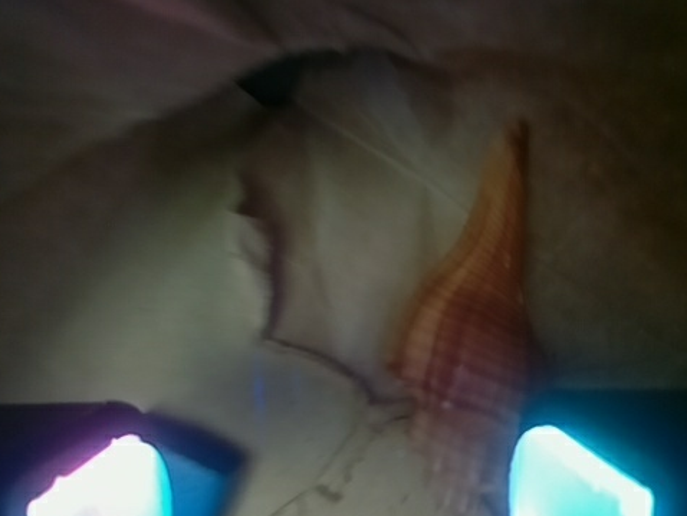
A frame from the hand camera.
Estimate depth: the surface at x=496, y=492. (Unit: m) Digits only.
0.109

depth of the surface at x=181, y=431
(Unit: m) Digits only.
0.114

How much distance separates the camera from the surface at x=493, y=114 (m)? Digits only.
0.111

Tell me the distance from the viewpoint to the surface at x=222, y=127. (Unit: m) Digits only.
0.118

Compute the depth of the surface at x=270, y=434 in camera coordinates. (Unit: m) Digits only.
0.113

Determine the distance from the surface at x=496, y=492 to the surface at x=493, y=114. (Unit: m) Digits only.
0.088

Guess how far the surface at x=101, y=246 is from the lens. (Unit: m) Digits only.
0.116

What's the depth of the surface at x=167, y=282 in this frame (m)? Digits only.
0.117

